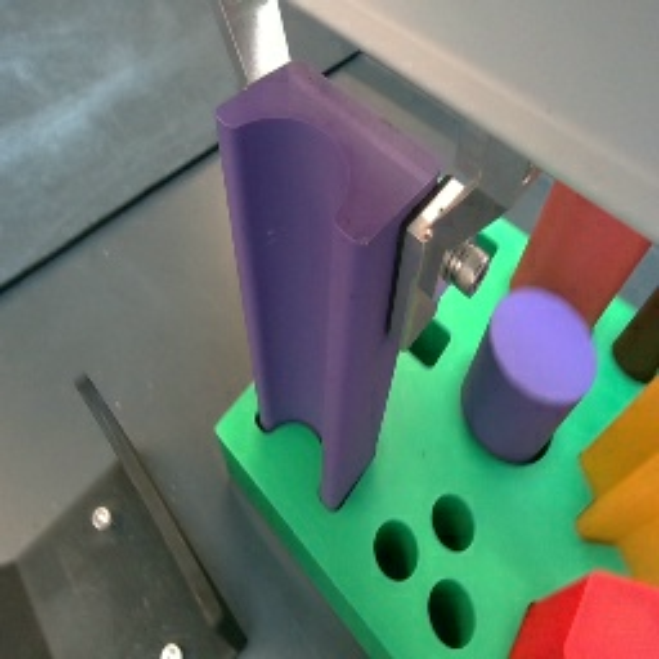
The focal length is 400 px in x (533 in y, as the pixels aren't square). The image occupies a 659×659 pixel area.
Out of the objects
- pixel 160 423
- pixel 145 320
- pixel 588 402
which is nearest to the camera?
pixel 588 402

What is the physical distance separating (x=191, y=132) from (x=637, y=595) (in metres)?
0.410

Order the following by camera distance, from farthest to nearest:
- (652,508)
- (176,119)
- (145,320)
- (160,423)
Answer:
1. (176,119)
2. (145,320)
3. (160,423)
4. (652,508)

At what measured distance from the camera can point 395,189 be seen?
0.350ft

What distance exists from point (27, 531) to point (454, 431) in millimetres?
259

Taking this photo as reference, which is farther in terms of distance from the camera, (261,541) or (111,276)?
(111,276)

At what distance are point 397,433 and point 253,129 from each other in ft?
0.481

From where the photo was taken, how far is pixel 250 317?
175 millimetres

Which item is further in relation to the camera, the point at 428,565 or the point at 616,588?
the point at 428,565

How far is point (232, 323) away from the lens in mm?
315

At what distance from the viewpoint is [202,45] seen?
0.399m

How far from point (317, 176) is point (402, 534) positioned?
0.146m

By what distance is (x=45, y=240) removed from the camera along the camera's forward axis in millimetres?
334

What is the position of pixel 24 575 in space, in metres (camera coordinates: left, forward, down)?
(0.168, 0.225, 0.104)

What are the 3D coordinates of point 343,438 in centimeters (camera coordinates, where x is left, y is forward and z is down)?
(-0.9, 16.3, 3.3)

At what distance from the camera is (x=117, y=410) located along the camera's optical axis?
0.280m

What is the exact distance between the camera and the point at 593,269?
21.2 centimetres

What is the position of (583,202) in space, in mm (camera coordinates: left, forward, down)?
(-132, 201, -48)

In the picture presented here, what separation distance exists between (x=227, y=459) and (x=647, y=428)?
205 millimetres

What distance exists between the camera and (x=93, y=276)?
0.334 m

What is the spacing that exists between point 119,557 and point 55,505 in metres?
0.056

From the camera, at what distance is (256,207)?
0.140m

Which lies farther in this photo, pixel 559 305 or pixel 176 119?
pixel 176 119
